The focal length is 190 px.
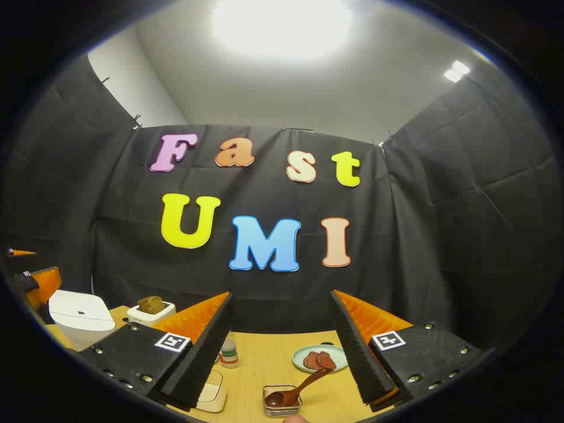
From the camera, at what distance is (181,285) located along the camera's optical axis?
78.8 centimetres

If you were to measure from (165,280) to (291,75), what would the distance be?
96.93 inches

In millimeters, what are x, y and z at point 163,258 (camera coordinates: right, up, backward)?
(-620, -276, -812)

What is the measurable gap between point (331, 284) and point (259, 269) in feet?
1.189

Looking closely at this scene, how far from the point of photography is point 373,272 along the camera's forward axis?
86.7 centimetres

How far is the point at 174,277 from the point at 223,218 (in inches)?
17.26

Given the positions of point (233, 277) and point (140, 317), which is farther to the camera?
point (233, 277)

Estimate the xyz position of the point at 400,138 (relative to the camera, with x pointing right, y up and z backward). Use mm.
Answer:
(820, 578, -1019)

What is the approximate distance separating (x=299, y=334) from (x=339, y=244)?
0.547 m

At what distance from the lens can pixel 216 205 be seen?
36.98 inches

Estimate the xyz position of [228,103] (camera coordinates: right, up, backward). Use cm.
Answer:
(-75.5, 173.4, -218.1)

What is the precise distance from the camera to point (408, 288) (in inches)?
28.03

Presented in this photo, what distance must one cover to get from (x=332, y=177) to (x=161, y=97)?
262.1 centimetres

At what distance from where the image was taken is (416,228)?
81.1cm

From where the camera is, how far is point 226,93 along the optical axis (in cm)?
199.3

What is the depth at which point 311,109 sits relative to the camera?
2176mm

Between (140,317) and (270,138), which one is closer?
(140,317)

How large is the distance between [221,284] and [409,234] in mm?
1014

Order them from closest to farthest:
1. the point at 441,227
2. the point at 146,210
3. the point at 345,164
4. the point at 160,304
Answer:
the point at 160,304
the point at 441,227
the point at 146,210
the point at 345,164

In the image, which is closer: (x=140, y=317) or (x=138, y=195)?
(x=140, y=317)

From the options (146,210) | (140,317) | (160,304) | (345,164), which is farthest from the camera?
(345,164)

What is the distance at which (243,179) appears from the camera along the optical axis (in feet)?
3.325

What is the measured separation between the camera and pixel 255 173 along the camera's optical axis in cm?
103.8
